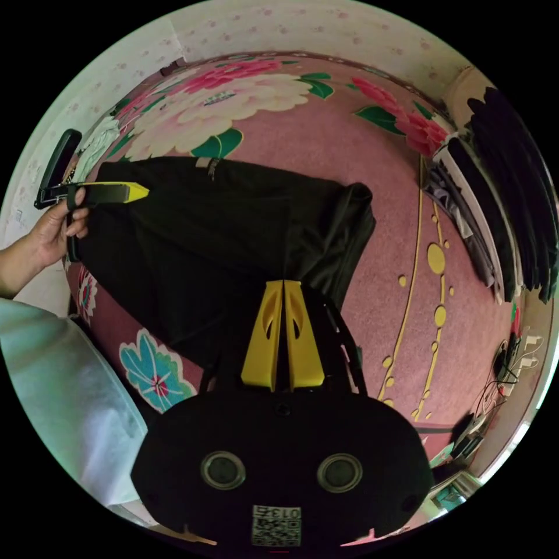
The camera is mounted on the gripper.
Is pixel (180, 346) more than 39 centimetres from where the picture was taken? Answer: nope
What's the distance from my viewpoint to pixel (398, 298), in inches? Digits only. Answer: 8.9
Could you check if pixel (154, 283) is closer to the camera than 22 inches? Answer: yep
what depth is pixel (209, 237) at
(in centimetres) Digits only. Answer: 23.1
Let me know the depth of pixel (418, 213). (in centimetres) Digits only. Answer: 24.4
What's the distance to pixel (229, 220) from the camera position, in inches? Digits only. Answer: 9.2
